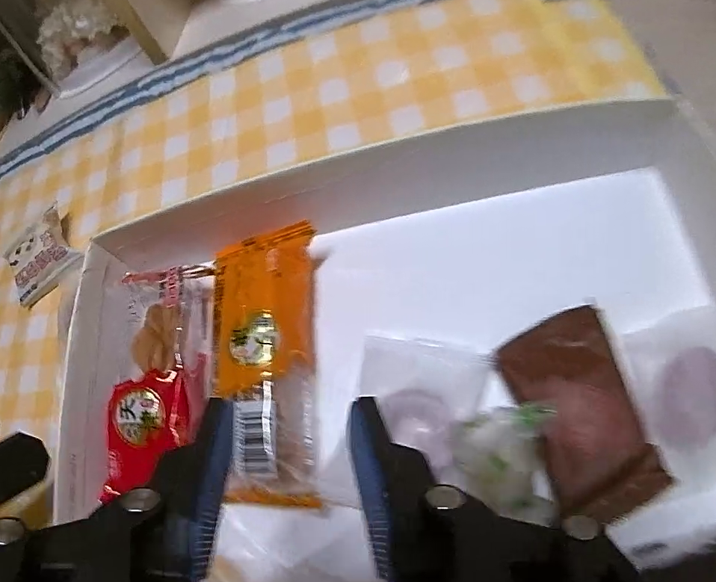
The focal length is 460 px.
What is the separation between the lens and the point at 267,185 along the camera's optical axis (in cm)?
20.3

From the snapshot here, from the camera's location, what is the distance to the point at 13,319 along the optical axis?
0.892 feet

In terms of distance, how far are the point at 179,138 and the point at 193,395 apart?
187 millimetres

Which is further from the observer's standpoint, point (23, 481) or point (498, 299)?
point (498, 299)

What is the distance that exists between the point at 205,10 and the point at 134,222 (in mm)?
298

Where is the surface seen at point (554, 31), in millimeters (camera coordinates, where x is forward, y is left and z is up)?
(238, -129, 160)

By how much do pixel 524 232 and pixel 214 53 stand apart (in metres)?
0.276

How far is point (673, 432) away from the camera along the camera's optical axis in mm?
150

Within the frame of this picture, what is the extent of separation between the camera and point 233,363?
0.185 meters

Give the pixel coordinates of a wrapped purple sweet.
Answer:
(693, 385)

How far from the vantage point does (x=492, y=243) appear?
0.206 meters

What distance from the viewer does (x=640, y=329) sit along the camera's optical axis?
173 mm

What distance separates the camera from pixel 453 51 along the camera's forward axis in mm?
251

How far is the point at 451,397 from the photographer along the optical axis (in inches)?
7.21

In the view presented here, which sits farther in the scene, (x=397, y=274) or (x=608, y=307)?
(x=397, y=274)

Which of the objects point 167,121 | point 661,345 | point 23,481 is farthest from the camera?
point 167,121

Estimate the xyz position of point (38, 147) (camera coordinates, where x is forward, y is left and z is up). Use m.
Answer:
(0.351, 0.302, 0.142)

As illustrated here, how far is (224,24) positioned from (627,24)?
0.337 meters

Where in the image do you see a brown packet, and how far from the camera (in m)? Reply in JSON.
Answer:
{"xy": [581, 407], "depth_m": 0.161}
